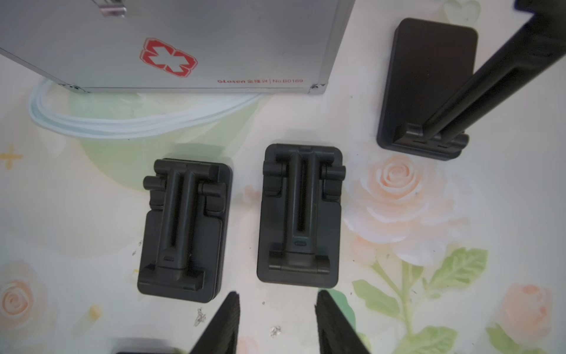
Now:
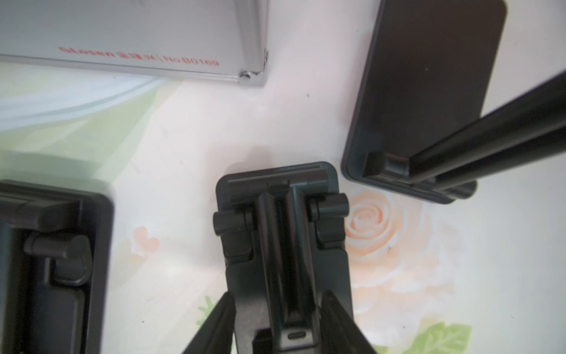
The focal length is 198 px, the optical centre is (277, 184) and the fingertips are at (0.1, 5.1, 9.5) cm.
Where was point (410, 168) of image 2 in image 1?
[423, 130]
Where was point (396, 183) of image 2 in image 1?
[415, 144]
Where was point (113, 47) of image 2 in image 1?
[246, 77]
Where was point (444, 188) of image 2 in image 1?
[446, 142]
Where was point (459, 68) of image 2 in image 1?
[450, 71]
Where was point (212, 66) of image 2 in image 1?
[298, 83]
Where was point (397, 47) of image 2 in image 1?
[407, 62]
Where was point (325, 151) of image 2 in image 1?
[363, 132]
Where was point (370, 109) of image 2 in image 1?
[393, 101]
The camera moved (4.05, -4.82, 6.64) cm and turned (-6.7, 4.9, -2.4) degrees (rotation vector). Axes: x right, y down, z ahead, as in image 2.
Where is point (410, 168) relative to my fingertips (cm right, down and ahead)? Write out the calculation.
Same point in image 1: (423, 130)
Lens distortion: small
With the camera's turn undone = (423, 130) rotated by (6.7, -4.9, 2.4) degrees = (406, 114)
Disparity in y = 114 - 168 = -54 px
Pixels from centre = 114 - 184 = -70 px
Depth = (focal length * move down - pixels from centre * move ahead) / disparity = (198 * (-4.82) - (-70) * 6.64) / (-54) = (-954.36 - (-464.8)) / (-54) = -489.56 / (-54) = 9.1 cm
Right of the camera = (x - centre x) * depth / focal length = (410 - 277) * 9.1 / 198 = 6.1 cm
Down from the camera = (y - centre y) * depth / focal length = (168 - 184) * 9.1 / 198 = -0.7 cm
From the fingertips = (right, down, depth) - fingertips = (6.1, -0.7, 9.1) - (0.1, 5.1, 9.5) = (6.0, -5.8, -0.4) cm
Would closing now pinch that exact spot? no
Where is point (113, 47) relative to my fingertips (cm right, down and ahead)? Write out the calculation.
Same point in image 1: (246, 77)
Lens distortion: small
With the camera's turn undone = (246, 77) rotated by (6.7, -4.9, 2.4) degrees = (231, 41)
Disparity in x = 231 - 113 = 118 px
Pixels from centre = 231 - 277 = -46 px
Depth = (focal length * move right - pixels from centre * move ahead) / disparity = (198 * 4.05 - (-46) * 6.64) / 118 = (801.9 - (-305.44)) / 118 = 1107.34 / 118 = 9.4 cm
Right of the camera: about -7.8 cm
Down from the camera: about -6.1 cm
From the fingertips = (right, down, depth) - fingertips = (-7.8, -6.1, 9.4) - (0.1, 5.1, 9.5) = (-7.9, -11.2, -0.1) cm
Would closing now pinch that exact spot? no
